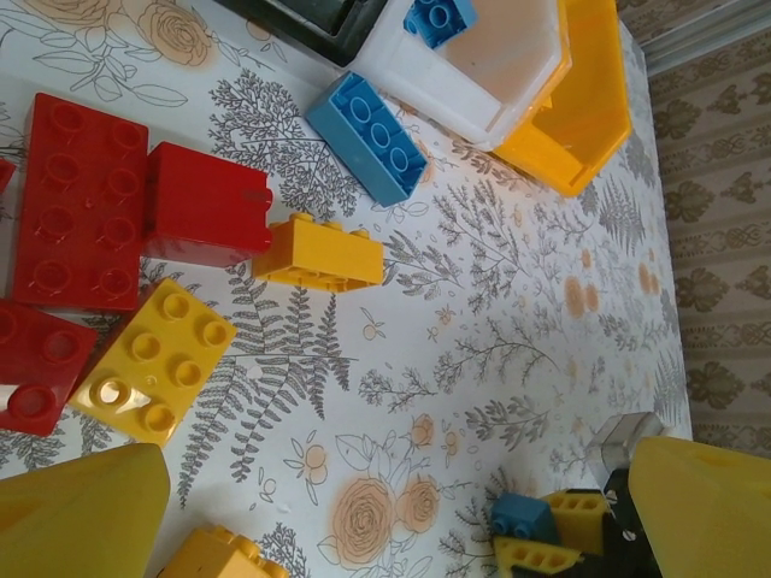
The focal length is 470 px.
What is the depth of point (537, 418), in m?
0.35
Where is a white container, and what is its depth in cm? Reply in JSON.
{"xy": [499, 66], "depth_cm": 29.9}
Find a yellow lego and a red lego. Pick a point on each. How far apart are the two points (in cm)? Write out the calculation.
Yellow lego: at (151, 373), depth: about 14.8 cm
Red lego: at (78, 247), depth: about 13.9 cm
Gap in the image plane: about 4.3 cm
Depth gap = 14.8 - 13.9 = 0.9 cm
Straight-line distance = sqrt(gap in the image plane^2 + depth gap^2) = sqrt(4.3^2 + 0.9^2) = 4.4 cm
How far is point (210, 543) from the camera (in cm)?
15.7
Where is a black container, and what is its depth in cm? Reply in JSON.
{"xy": [333, 27], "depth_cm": 20.6}
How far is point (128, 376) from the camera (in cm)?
14.4
